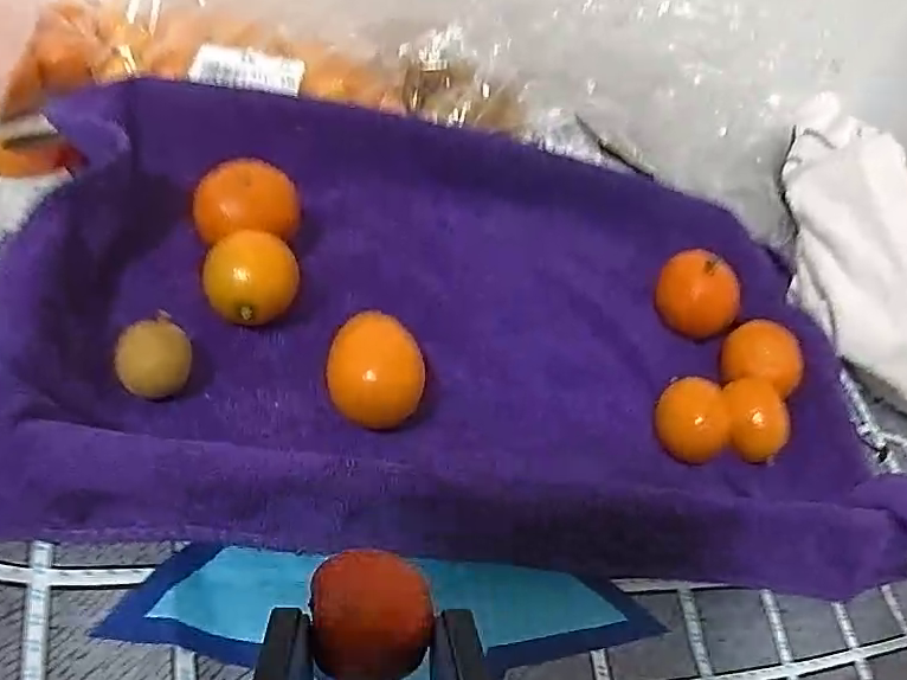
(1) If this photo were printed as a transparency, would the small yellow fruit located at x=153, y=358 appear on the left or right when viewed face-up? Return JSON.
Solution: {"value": "left"}
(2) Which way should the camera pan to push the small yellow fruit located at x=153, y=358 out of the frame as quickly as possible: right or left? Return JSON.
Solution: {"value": "right"}
